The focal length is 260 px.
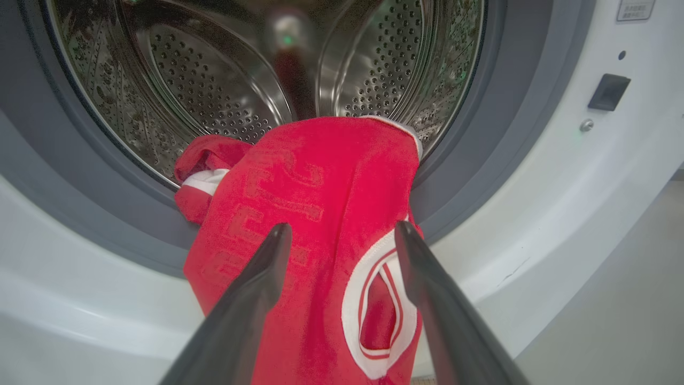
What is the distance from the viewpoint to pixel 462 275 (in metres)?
0.211

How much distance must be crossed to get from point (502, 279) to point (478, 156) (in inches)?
4.32

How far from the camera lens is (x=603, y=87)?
0.138 m

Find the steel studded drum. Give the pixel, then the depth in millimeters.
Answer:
(214, 81), 407 millimeters

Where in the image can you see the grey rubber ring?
(497,133)

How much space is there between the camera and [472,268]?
20.7 centimetres

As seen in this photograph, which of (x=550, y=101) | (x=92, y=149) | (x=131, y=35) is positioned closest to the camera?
(x=550, y=101)

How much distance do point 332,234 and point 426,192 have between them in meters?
0.079

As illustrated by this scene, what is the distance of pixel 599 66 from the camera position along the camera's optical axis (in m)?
0.132

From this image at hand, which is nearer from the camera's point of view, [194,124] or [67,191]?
[67,191]

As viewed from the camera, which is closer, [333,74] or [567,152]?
[567,152]

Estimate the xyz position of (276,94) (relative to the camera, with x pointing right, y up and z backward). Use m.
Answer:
(-0.110, 0.187, -0.432)

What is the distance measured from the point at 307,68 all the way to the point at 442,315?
0.424 meters

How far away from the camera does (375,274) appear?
0.147m

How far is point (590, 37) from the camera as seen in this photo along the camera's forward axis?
4.84 inches

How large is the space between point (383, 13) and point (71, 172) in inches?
14.82

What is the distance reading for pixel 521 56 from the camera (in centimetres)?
12.8

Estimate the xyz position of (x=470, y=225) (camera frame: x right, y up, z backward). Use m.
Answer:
(0.092, -0.014, -0.184)

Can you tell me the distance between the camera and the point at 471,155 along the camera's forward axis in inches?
6.38
